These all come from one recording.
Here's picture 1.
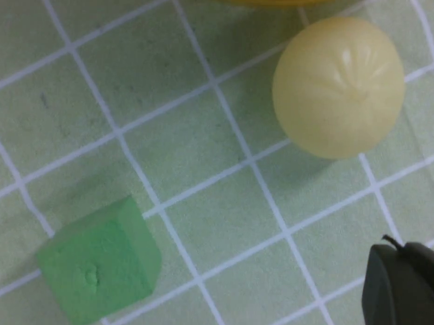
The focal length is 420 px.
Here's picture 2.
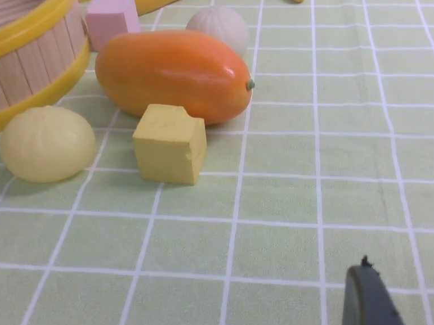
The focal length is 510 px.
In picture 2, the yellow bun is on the left.
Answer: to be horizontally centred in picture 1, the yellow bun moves left.
